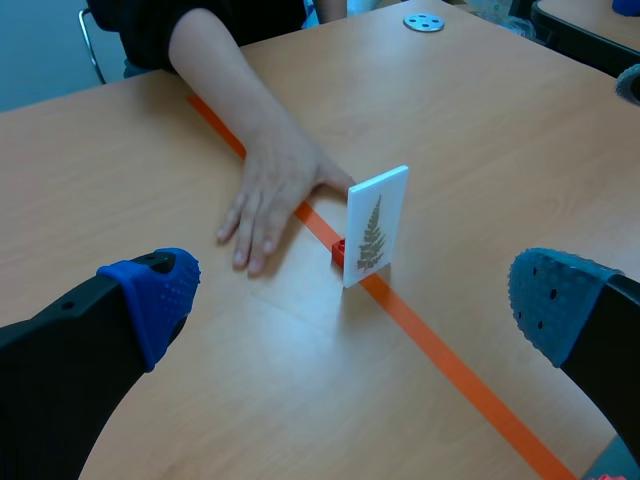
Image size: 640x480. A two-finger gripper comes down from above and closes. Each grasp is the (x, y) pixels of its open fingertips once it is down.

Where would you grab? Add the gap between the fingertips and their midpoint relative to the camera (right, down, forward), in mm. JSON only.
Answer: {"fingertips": [[338, 235], [410, 187]], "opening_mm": 83, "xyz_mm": [42, -30, 314]}

